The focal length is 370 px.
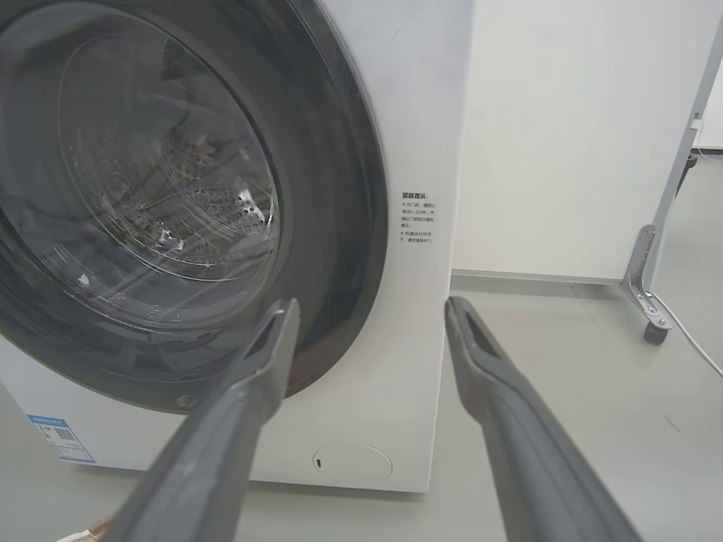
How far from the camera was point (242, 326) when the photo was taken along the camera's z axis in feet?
1.33

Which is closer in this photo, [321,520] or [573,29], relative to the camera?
[321,520]

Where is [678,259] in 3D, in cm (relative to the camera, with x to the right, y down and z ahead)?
(115.9, -4.7, 126.4)

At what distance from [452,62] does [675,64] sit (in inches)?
31.27

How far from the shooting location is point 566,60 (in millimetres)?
785

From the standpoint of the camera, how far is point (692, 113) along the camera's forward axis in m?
0.78

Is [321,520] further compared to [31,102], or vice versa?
[321,520]

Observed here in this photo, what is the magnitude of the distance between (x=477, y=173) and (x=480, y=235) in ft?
0.56

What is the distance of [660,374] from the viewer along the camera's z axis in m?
0.77

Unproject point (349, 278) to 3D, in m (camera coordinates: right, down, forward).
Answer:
(-0.011, 0.007, 0.360)

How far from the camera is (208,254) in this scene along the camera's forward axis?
43.7 cm

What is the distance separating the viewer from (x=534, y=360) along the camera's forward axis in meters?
0.85

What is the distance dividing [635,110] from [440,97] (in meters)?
0.77

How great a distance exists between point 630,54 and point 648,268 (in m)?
0.56

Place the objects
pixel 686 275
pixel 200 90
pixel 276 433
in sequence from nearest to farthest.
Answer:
pixel 200 90 → pixel 276 433 → pixel 686 275

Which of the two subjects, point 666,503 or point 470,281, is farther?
point 470,281

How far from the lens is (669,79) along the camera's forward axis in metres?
0.76

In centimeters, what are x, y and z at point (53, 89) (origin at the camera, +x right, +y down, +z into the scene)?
(-29.2, -17.2, 36.7)

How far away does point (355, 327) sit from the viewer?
1.257ft

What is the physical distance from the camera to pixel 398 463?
1.728ft

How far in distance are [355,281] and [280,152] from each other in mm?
132

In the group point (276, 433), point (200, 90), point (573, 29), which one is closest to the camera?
point (200, 90)

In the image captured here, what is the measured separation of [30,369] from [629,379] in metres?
1.09
